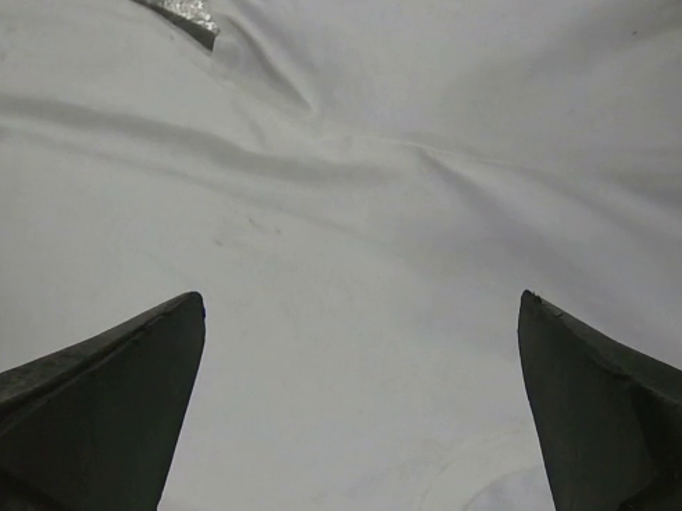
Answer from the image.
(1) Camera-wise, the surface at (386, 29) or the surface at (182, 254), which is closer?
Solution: The surface at (386, 29)
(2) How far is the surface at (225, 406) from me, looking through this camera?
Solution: ~327mm
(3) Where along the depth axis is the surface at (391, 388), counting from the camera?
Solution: ~287mm
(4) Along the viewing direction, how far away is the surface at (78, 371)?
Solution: ~94mm
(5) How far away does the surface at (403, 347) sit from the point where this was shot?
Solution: ~276mm
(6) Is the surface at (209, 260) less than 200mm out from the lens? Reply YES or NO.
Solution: NO
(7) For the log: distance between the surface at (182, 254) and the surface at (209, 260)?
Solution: ~16mm
